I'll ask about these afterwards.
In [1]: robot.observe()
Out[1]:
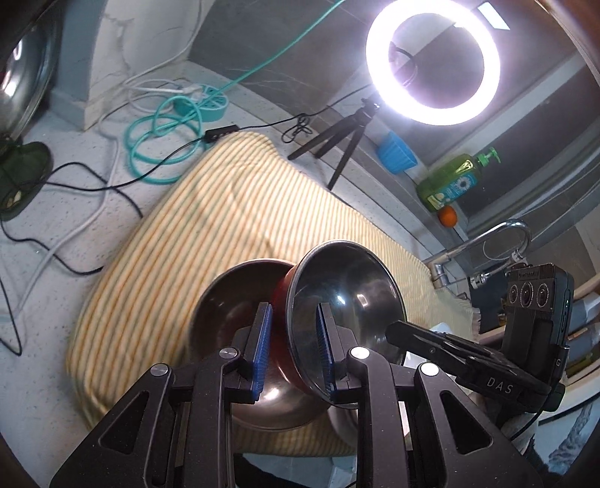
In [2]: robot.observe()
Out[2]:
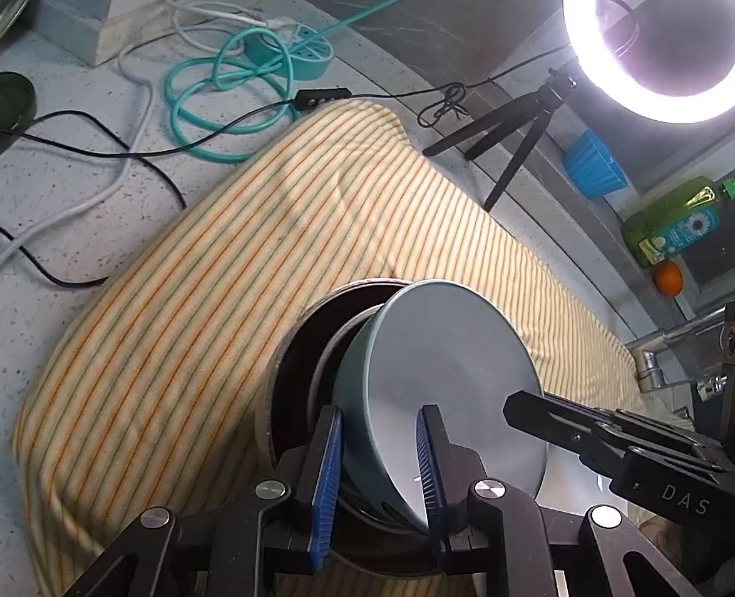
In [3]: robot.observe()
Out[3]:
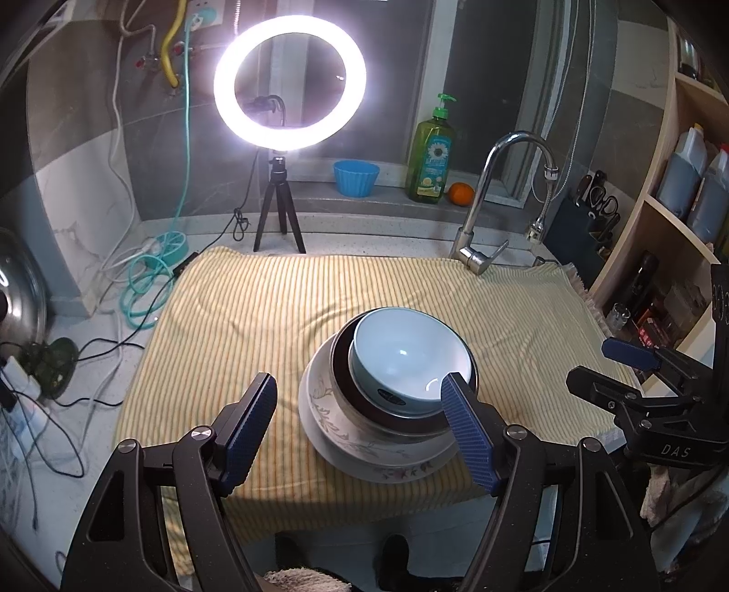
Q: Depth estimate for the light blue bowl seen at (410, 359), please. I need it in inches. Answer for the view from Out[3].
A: 9.2 inches
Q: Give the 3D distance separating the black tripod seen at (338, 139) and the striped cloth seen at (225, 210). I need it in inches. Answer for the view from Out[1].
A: 11.9 inches
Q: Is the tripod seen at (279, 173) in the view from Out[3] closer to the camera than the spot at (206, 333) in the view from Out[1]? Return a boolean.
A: False
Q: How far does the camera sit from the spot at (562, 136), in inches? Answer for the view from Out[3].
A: 20.8 inches
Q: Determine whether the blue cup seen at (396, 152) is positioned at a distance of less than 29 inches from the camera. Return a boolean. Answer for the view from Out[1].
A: True
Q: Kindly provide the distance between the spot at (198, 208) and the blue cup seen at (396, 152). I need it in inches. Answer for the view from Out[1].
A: 18.2 inches
